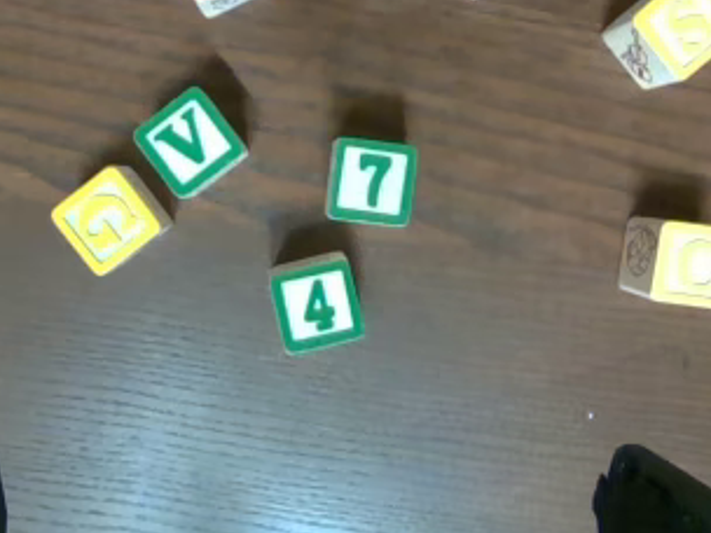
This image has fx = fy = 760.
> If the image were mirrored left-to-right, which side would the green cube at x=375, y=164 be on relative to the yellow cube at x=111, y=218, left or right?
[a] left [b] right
a
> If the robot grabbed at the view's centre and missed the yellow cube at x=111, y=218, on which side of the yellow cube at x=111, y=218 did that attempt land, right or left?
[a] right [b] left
a
